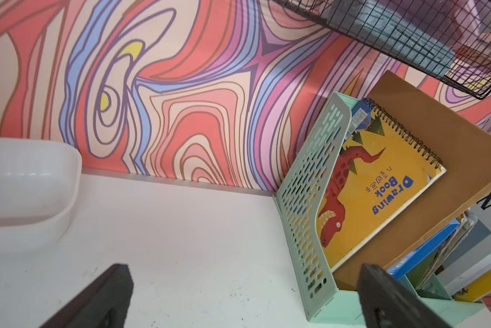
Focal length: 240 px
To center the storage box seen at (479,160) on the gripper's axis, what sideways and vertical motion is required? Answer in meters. right 0.285 m, then down 0.063 m
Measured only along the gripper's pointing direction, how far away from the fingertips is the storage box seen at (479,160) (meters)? 0.188 m
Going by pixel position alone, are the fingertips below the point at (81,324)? no
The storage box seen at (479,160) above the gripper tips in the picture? yes
